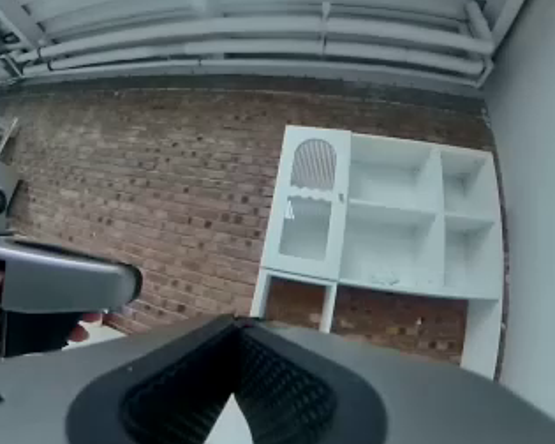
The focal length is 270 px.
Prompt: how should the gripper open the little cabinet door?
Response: Pull gently by the small knob at its edge.

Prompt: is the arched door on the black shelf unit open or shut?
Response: The shelf unit is white, not black, and its arched door looks shut.

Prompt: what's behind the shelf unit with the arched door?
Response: A brick wall or brick-patterned surface is behind it.

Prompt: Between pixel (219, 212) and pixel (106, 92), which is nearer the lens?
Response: pixel (219, 212)

